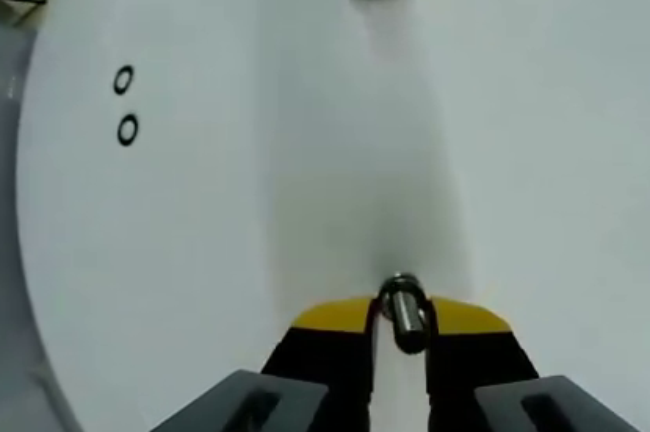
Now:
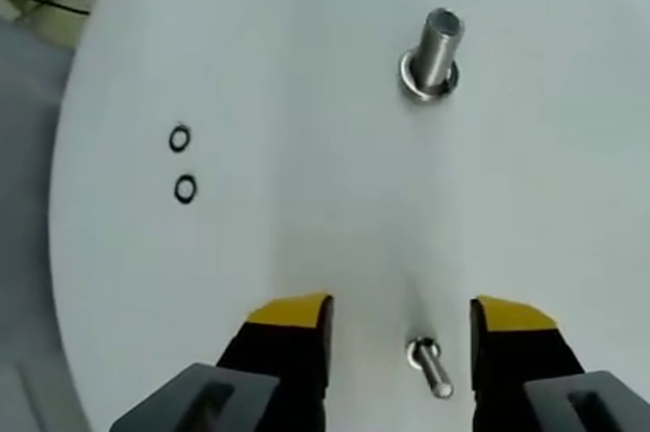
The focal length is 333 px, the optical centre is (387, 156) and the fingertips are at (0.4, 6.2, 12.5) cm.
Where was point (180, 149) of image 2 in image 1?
[124, 90]
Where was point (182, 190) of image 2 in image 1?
[125, 132]
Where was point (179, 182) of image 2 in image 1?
[122, 124]
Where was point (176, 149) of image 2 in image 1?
[120, 91]
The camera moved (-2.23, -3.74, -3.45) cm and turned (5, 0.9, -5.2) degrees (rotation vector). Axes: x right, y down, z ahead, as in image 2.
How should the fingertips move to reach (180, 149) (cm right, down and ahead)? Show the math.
In image 1: (124, 90)
Lens distortion: too large to triangulate
Depth ≈ 19.0 cm
Right of the camera ≈ -13.7 cm
Down from the camera ≈ -0.5 cm
From the fingertips = (right, down, depth) - fingertips = (-13.7, -0.5, 19.0) - (0.4, 6.2, 12.5) = (-14.1, -6.7, 6.5) cm
Is that point where the fingertips would close? no
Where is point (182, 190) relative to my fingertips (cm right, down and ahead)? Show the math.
In image 1: (125, 132)
Lens distortion: too large to triangulate
Depth ≈ 18.4 cm
Right of the camera ≈ -13.2 cm
Down from the camera ≈ 2.2 cm
From the fingertips = (right, down, depth) - fingertips = (-13.2, 2.2, 18.4) - (0.4, 6.2, 12.5) = (-13.6, -4.0, 5.9) cm
Is that point where the fingertips would close? no
